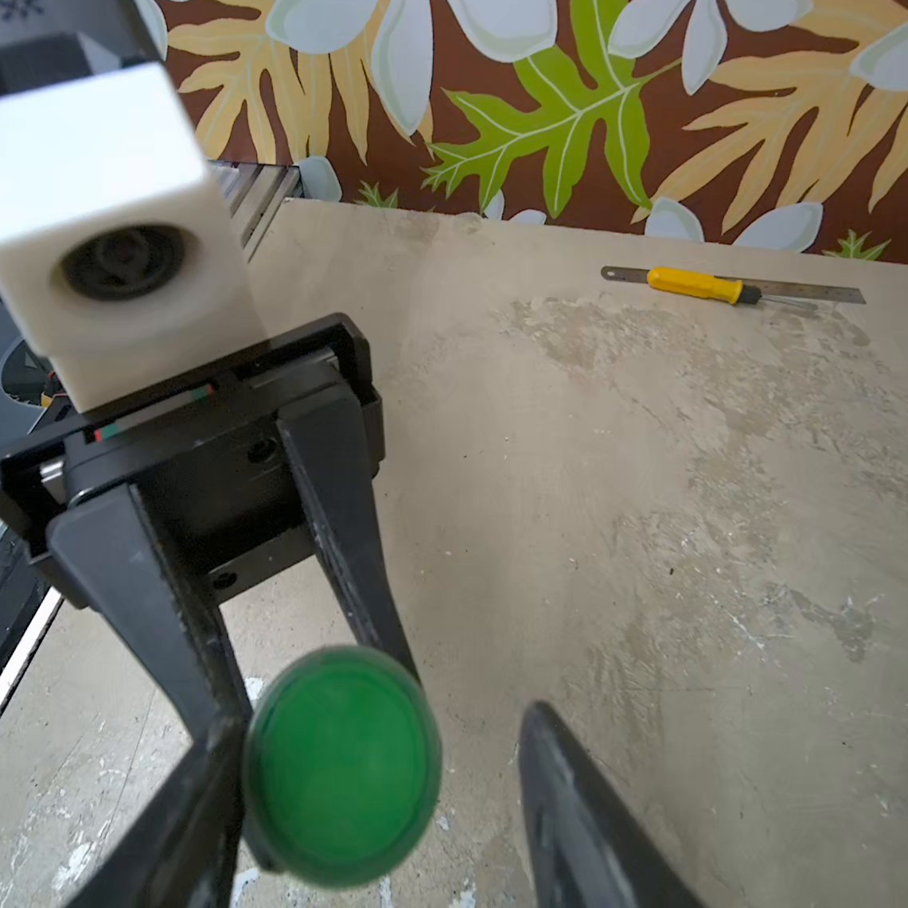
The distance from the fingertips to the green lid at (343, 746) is 0.011 meters.
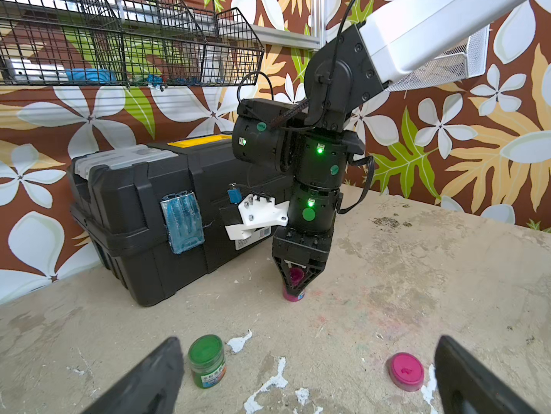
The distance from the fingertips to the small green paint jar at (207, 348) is 0.218 meters.
